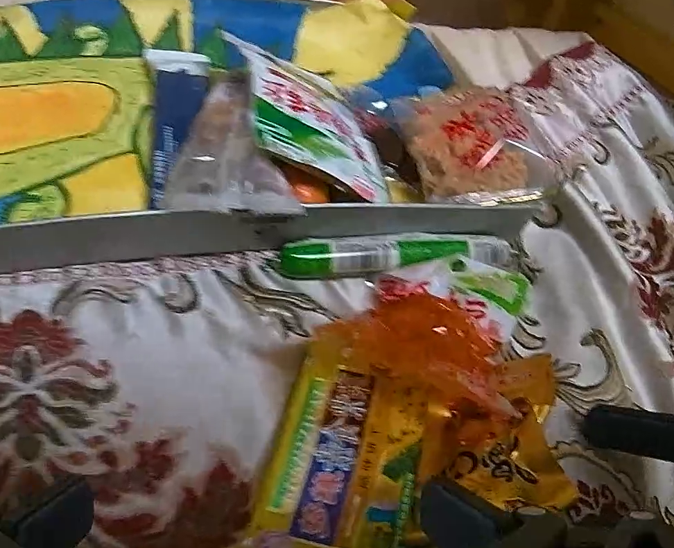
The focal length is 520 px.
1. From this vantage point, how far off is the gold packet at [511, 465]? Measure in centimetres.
Looks like 17.3cm.
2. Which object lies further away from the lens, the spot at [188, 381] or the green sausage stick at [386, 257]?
The green sausage stick at [386, 257] lies farther out.
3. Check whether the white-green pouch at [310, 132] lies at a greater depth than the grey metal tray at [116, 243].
Yes.
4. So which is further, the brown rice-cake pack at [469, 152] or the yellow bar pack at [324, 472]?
Probably the brown rice-cake pack.
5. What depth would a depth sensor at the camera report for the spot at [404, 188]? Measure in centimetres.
About 30.2cm from the camera.
